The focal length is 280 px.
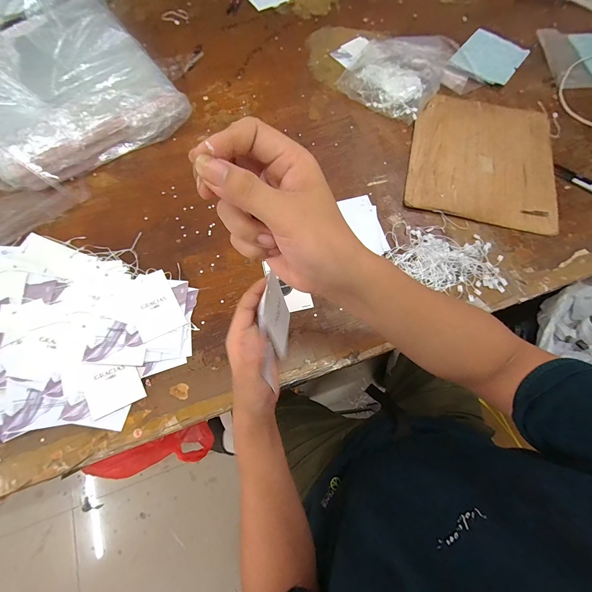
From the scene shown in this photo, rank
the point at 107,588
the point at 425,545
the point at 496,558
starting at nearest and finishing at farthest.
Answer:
the point at 496,558 < the point at 425,545 < the point at 107,588

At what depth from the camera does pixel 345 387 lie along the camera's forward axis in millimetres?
1061

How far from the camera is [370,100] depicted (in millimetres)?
566

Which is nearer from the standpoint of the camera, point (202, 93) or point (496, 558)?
point (496, 558)

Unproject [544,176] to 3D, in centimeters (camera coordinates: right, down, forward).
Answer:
(43.6, -21.0, 50.0)

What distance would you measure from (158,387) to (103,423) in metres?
0.071

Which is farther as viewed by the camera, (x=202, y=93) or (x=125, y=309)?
(x=202, y=93)

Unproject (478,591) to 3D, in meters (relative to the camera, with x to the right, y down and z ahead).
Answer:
(0.118, 0.191, 0.184)

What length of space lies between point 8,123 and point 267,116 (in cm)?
45.1

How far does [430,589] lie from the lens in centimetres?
19.9

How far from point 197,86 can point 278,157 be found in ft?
1.868

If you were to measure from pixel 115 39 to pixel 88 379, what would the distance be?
2.076 ft

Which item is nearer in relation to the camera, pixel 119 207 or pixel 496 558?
pixel 496 558

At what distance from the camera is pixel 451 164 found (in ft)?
1.644

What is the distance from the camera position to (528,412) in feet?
0.832

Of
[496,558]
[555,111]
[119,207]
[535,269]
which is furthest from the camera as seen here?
[555,111]

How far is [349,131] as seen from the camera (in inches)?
21.48

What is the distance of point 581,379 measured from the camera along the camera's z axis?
23.7 cm

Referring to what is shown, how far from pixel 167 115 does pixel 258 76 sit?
0.759ft

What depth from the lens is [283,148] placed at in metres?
0.176

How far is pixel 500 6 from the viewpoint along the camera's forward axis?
0.734 meters

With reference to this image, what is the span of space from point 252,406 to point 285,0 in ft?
3.009

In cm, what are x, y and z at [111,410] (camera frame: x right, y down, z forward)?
(-23.2, 14.4, 35.7)
